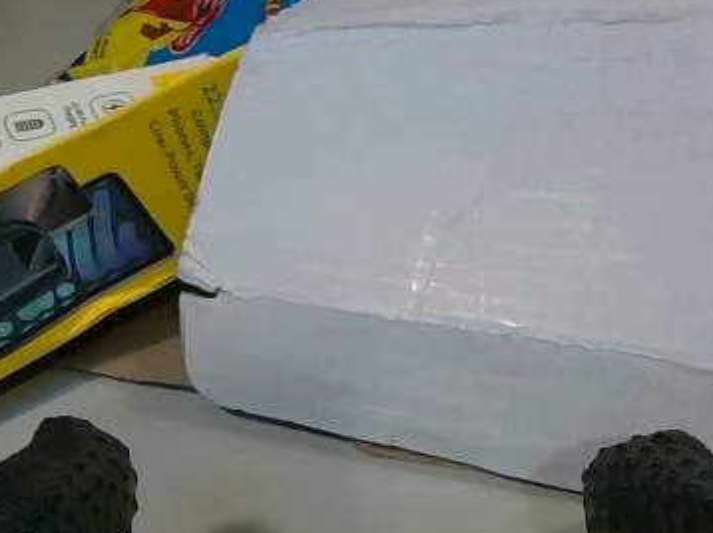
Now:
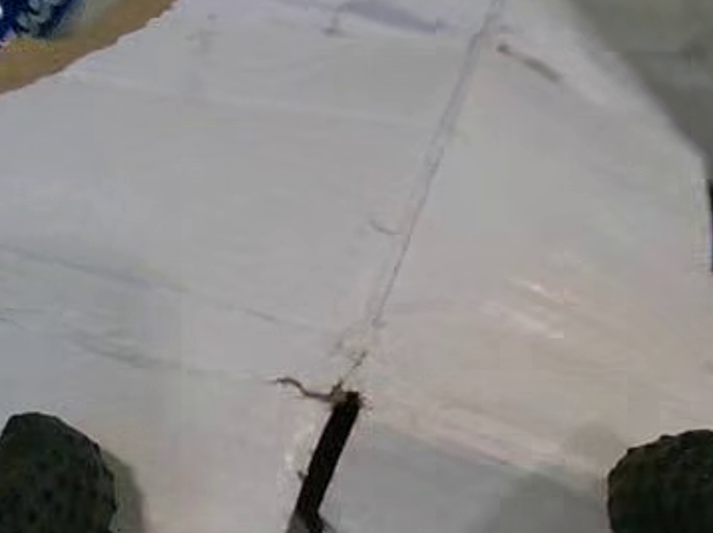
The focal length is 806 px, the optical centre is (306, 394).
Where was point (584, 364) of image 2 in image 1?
out of view
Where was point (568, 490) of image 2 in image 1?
out of view
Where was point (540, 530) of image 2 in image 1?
out of view
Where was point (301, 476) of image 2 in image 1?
moved
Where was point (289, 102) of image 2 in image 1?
out of view
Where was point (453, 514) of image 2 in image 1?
out of view
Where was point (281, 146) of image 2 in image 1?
out of view
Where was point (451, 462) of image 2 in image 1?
out of view
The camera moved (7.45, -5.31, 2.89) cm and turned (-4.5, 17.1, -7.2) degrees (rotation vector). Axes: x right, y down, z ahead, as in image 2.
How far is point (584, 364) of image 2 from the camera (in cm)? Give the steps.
Same point in image 1: out of view, so can't triangulate
Estimated depth: about 12.0 cm
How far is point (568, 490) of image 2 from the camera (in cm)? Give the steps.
Same point in image 1: out of view, so can't triangulate
Estimated depth: about 10.8 cm
